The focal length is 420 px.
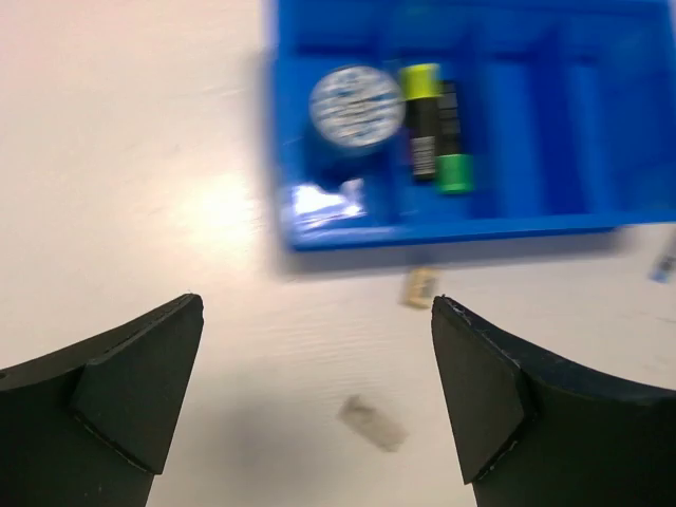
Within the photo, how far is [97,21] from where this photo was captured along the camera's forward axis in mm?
339

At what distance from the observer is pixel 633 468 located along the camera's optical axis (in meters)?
0.06

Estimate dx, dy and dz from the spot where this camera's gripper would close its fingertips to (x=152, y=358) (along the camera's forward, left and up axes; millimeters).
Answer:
(-39, 42, -10)

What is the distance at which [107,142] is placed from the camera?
0.33 meters

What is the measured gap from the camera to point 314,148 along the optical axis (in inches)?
12.43

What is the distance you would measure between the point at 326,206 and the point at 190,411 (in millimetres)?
199

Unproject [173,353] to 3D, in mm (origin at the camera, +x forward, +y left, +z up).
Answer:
(125, 47, -29)

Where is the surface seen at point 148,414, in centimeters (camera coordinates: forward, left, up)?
(10.8, 4.8, -4.1)

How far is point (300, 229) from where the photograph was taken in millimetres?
270

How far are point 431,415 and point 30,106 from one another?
1.362 ft

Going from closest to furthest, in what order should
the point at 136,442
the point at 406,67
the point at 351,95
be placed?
the point at 136,442 → the point at 351,95 → the point at 406,67

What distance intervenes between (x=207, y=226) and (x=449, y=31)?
0.881 ft

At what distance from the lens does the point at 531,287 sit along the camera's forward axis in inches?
15.25

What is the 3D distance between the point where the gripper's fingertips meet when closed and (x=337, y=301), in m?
0.20

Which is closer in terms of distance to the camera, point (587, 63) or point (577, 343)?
point (577, 343)

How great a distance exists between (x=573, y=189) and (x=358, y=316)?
21.7cm

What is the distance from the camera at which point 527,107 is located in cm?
40.0

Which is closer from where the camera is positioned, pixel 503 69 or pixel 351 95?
pixel 351 95

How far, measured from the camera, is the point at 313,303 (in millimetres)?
349

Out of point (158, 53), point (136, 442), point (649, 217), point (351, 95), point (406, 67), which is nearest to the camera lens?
point (136, 442)

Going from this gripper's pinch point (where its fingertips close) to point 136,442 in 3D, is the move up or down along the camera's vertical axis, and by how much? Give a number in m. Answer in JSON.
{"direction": "down", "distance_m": 0.029}

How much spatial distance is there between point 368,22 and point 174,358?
0.32 m

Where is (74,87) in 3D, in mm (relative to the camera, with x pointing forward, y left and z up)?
(331, 206, 138)

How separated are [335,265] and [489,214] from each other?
0.14 m

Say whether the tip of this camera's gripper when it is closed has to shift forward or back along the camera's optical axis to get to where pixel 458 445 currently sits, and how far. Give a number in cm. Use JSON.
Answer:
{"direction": "back", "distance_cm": 3.1}

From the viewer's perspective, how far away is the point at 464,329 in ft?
0.37

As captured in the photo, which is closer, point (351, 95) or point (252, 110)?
point (351, 95)
